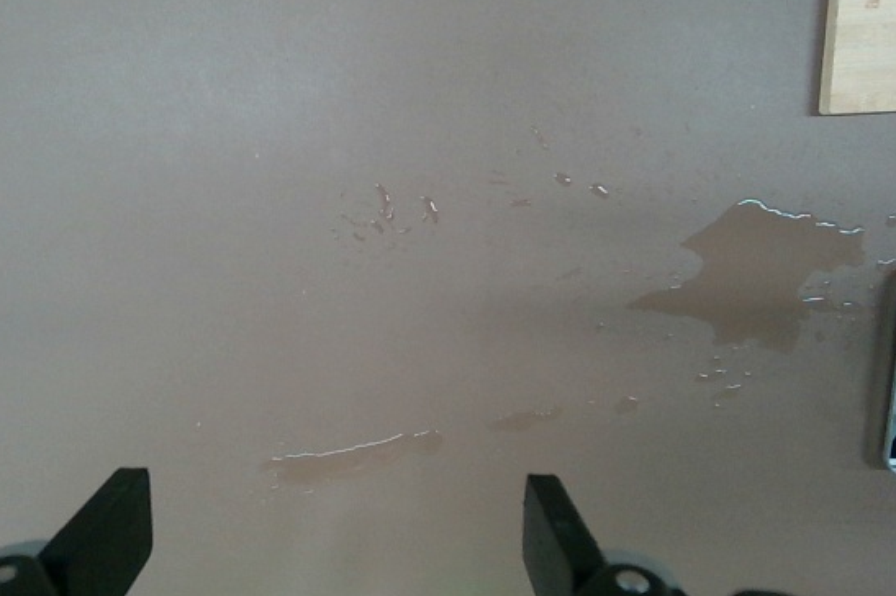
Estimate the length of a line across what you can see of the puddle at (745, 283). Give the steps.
Real size ~ 13.2 cm
Opposite edges: (730, 343), (766, 207)
Size in the image = sqrt((766 - 730)**2 + (343 - 207)**2) = 141 px
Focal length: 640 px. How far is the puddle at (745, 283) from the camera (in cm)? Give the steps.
Distance = focal length * real size / size in the image = 640 * 13.2 / 141 = 59.9 cm
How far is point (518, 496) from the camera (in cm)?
65.4
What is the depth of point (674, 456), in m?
0.63
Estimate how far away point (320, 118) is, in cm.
58.7
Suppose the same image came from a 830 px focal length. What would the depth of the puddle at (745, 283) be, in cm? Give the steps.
Distance = focal length * real size / size in the image = 830 * 13.2 / 141 = 77.7 cm
